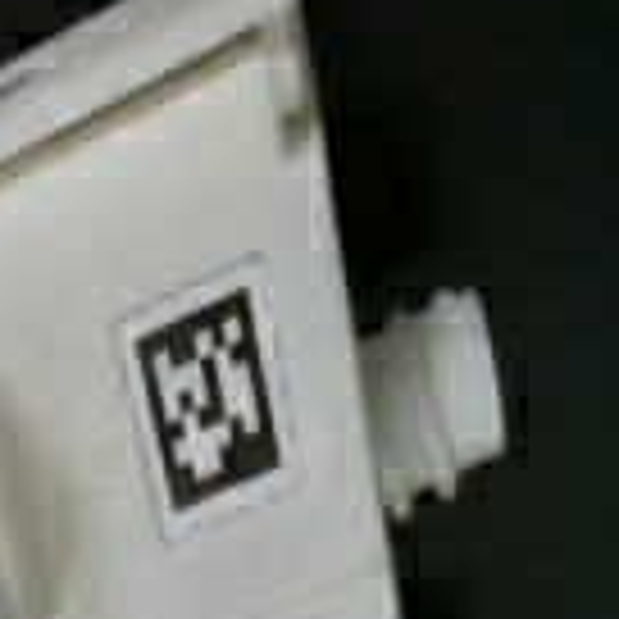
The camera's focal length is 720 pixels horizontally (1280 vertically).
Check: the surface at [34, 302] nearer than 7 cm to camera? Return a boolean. false
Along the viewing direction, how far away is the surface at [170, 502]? 12.4 cm
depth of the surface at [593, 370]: 18.4 cm
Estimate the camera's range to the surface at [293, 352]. 11.9 cm
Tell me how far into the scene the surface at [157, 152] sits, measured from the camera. 11.1 cm
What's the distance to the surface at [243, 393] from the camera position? 12.0 cm
